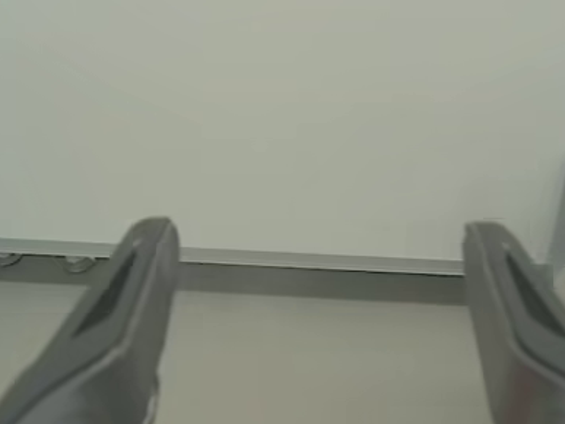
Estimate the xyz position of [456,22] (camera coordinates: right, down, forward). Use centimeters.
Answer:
(16.5, -18.0, 68.2)

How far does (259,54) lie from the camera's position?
2.356 feet

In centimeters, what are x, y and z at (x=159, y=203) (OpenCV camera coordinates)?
(-13.9, -1.0, 81.7)

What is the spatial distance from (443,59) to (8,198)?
51.2cm

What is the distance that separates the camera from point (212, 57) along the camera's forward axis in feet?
2.38

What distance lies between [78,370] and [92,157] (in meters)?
0.74

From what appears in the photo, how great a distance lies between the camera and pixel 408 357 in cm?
81.5

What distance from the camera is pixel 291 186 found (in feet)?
2.60

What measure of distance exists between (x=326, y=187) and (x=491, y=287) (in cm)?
69.6

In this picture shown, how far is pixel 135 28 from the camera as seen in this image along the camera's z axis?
2.351 ft

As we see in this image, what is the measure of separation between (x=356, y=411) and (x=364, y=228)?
203 millimetres

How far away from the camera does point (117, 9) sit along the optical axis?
0.71 meters

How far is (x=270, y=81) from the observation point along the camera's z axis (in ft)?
2.40

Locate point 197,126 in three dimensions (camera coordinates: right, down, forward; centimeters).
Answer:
(-9.0, -9.2, 76.6)

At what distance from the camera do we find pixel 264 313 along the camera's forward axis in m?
0.88

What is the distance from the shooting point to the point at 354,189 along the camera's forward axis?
786 millimetres

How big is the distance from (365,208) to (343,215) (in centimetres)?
2.7

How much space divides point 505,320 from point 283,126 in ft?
2.22
